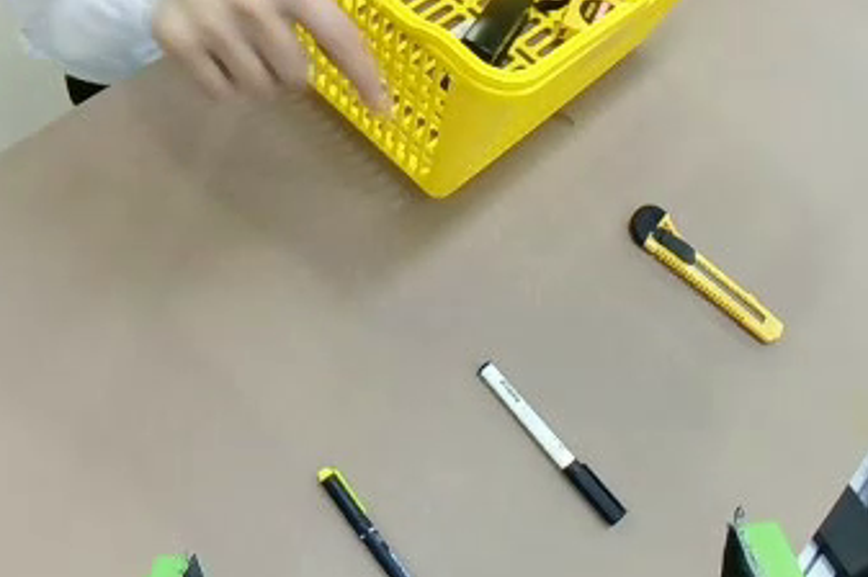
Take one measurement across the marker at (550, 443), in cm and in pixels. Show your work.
True size ~ 13.5 cm
Edge pixels: (482, 367), (618, 518)
Apparent size = sqrt((618 - 482)**2 + (518 - 367)**2) = 203 px
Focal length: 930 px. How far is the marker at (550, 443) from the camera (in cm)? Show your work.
Depth = focal length * true size / apparent size = 930 * 13.5 / 203 = 61.8 cm
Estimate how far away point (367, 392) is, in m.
0.601
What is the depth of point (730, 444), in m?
0.630
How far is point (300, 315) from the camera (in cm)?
61.8
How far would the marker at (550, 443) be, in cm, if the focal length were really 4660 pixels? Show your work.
Depth = focal length * true size / apparent size = 4660 * 13.5 / 203 = 309.9 cm
